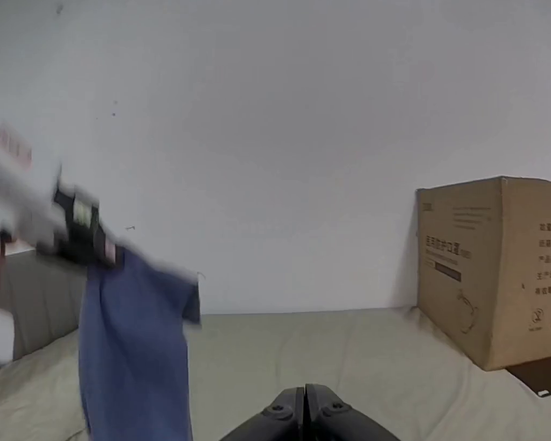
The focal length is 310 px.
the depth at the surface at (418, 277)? 1.17 m
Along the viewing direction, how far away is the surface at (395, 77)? 1.16 m
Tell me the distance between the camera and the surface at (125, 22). 1.28 m
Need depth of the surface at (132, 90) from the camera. 1.28 m
